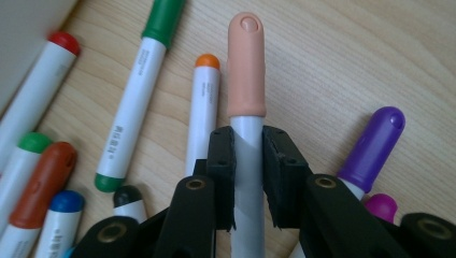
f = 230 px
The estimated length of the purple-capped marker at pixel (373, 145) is 1.8 inches.
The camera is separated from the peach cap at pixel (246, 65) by 3.7 inches.
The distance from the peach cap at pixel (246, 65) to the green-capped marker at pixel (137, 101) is 2.7 inches.
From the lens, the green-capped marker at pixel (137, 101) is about 5.1 inches away.
